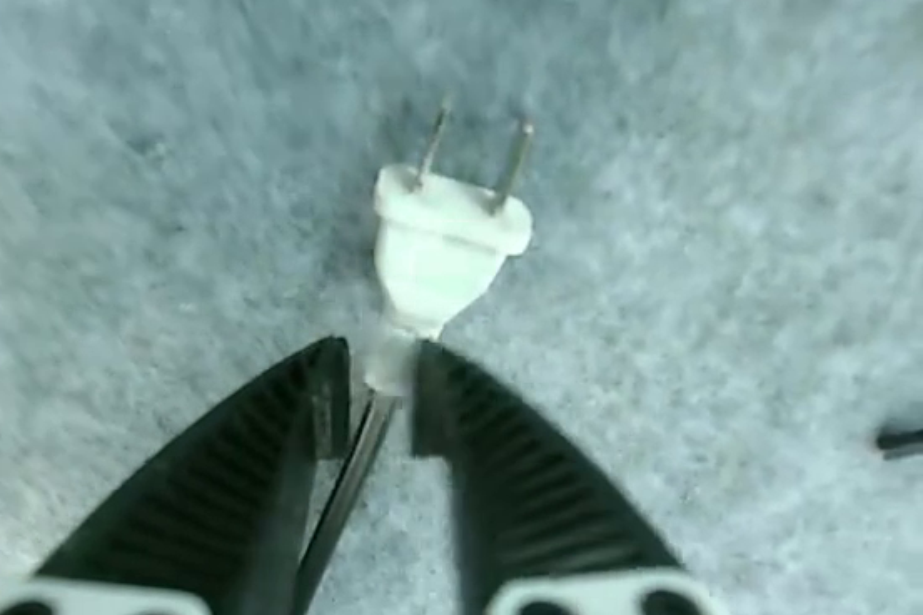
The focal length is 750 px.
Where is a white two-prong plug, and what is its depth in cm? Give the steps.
Pixel: (449, 231)
Endpoints: (381, 222), (531, 222)
Size in the image = 531 - 381 = 150 px
True size ≈ 2.2 cm
Distance = focal length × true size / size in the image = 750 × 2.2 / 150 = 11.0 cm
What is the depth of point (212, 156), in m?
0.118
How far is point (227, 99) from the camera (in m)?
0.114
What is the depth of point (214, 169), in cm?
11.9
